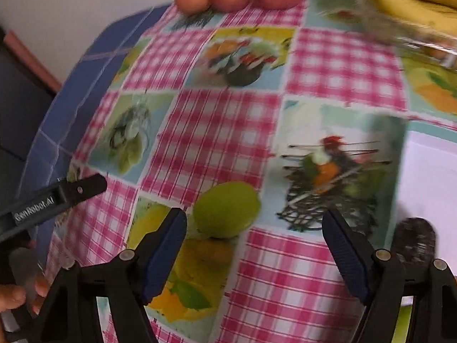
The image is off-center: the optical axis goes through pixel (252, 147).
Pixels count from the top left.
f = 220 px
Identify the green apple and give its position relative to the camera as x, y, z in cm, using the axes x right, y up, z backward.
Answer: (-1.7, -3.8, -14.2)
